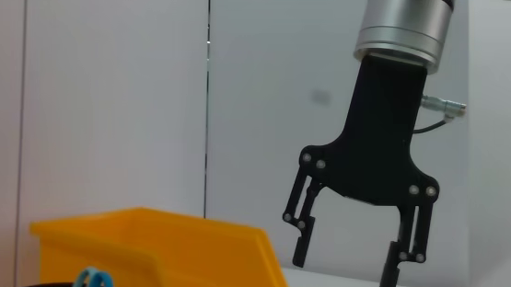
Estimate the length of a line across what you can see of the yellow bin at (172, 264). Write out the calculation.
Actual size ≈ 22.3 cm
Opposite edges: (40, 261), (276, 261)
Size in pixels = 276 - 40 = 236 px
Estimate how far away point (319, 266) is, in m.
0.834
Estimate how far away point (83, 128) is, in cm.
67.9
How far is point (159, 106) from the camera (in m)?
0.824
